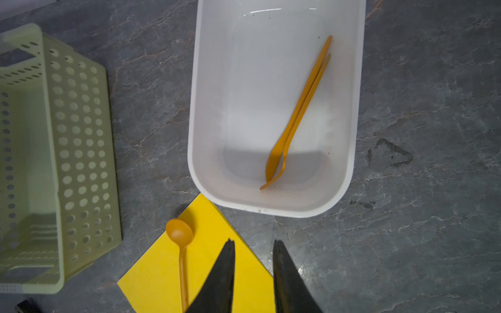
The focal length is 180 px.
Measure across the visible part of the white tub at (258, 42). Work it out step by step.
Actual size ≈ 16.2 cm
Edges: (191, 98), (357, 110)
Size in pixels = √((357 - 191)² + (110 - 98)²) = 166 px
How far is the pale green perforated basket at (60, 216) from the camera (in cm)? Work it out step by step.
Actual size ≈ 27.6 cm
Edges: (60, 42), (60, 288)
Size in pixels = 288 - 42 = 246 px
Distance from the camera = focal length × actual size / size in pixels = 180 × 27.6 / 246 = 20.2 cm
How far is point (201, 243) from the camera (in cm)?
25.3
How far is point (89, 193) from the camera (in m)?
0.235
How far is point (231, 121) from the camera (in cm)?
24.2
